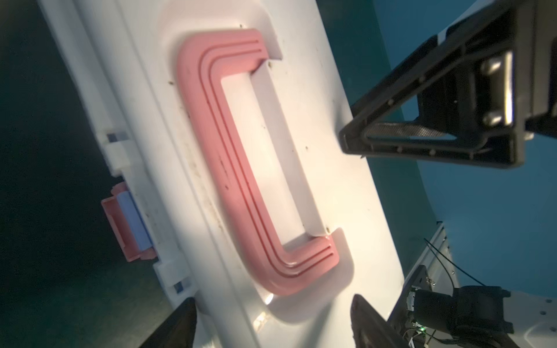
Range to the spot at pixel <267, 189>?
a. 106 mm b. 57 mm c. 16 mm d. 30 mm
a. 106 mm

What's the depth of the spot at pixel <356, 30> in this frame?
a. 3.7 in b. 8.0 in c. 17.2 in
c. 17.2 in

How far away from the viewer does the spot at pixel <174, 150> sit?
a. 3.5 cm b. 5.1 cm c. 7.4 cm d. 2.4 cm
c. 7.4 cm

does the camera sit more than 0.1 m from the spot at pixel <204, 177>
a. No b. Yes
a. No

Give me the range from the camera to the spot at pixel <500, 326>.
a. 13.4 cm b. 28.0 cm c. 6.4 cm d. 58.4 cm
b. 28.0 cm

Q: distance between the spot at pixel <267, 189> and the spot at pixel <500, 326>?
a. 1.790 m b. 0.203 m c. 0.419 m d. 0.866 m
c. 0.419 m

